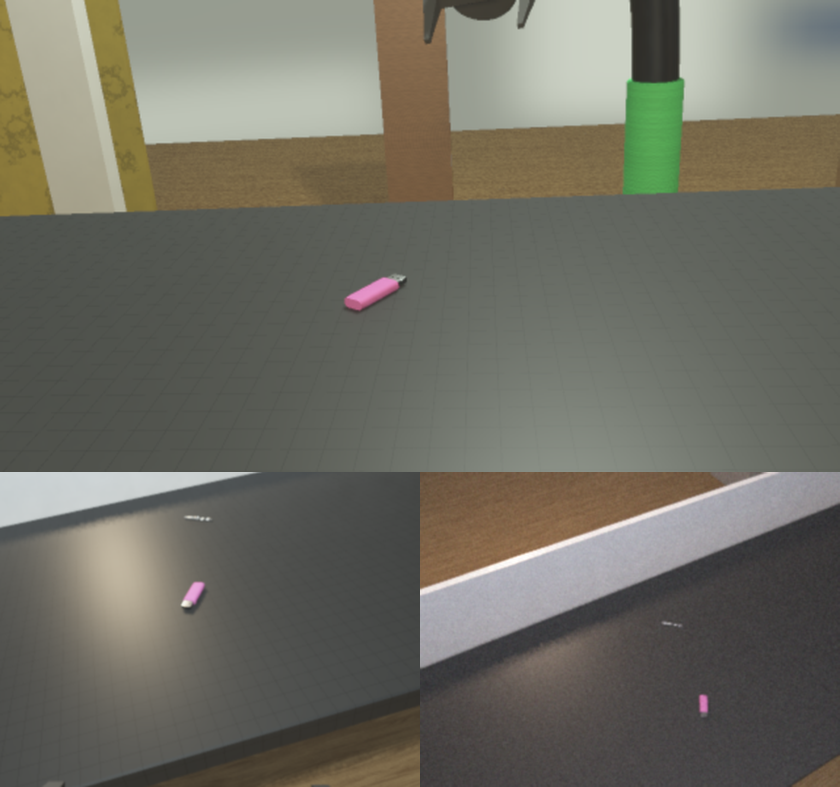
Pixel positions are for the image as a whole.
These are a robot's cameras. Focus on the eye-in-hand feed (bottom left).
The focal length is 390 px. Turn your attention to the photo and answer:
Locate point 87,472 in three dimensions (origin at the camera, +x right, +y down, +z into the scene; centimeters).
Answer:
(-28.1, -35.8, 84.7)

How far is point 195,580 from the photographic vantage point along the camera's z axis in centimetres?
54.8

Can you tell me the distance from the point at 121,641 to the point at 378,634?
28.8 cm

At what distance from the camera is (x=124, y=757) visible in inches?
13.40

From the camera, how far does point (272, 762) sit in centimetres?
129.4

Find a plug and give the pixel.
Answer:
(192,595)

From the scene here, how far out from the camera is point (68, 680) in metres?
0.417

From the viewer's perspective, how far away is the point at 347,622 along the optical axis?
1.479 ft

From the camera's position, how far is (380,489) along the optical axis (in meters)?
0.730

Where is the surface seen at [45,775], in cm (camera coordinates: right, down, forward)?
(-14.2, 12.5, 33.3)

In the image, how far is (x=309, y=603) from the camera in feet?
1.588

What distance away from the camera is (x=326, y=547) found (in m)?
0.586
